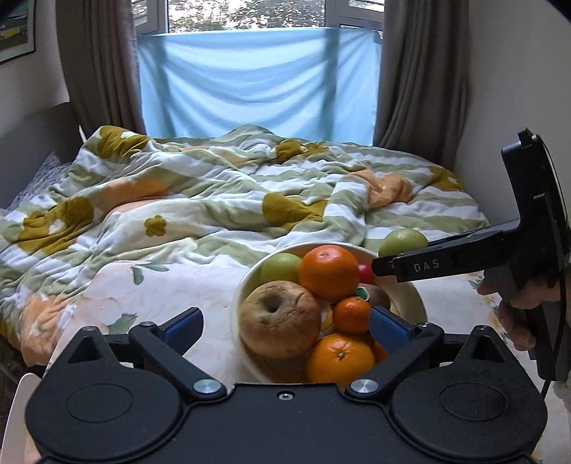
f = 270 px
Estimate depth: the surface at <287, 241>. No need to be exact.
The depth is 23 inches.
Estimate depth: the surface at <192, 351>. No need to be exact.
The depth is 10 inches.
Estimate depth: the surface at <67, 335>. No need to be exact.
The depth is 9 inches.
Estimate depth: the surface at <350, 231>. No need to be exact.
The depth is 24 inches.
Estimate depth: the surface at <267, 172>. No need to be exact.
The depth is 37 inches.
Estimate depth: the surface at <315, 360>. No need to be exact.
The depth is 8 inches.
